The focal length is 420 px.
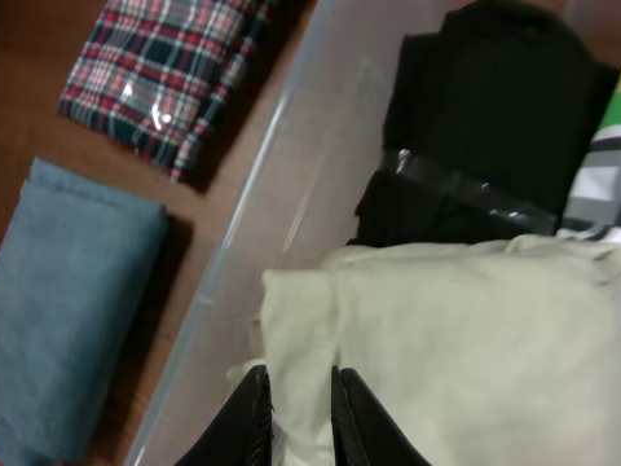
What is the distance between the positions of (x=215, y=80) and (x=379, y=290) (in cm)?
24.9

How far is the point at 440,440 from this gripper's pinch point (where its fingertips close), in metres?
0.071

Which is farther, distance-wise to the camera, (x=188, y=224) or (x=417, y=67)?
(x=188, y=224)

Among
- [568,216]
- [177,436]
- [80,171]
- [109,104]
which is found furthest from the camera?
[80,171]

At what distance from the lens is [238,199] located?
0.599 feet

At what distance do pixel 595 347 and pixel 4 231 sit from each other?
52.2 cm

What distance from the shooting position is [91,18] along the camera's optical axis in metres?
0.457

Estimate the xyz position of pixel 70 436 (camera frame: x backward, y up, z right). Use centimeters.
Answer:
(-31.3, -15.3, -18.0)

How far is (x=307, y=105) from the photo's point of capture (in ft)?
0.631

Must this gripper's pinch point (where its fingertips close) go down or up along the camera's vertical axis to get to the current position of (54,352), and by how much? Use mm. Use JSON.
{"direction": "down", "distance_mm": 56}

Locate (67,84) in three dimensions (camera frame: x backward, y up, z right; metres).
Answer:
(-0.350, 0.125, -0.204)

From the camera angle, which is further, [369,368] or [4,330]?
[4,330]

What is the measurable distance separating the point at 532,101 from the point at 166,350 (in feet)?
1.000

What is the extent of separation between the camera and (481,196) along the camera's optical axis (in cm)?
20.6

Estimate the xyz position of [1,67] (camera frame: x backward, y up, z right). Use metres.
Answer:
(-0.505, 0.201, -0.375)

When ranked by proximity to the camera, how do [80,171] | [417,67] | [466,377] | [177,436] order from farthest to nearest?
[80,171], [417,67], [177,436], [466,377]

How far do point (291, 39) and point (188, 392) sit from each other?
0.948 ft

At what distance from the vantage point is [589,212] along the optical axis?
19.5 cm

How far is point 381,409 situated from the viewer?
0.071 meters

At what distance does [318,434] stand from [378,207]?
4.66 inches

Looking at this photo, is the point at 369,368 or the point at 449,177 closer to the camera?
the point at 369,368

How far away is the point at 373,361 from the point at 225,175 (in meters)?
0.243

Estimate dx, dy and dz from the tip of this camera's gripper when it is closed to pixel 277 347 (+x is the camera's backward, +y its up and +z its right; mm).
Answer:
(-43, -3, -11)

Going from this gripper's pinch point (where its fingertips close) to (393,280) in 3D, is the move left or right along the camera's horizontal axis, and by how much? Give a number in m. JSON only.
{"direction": "right", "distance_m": 0.030}

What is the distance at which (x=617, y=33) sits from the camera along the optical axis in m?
0.220

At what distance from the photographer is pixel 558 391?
13.9cm

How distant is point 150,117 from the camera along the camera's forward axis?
32.9cm
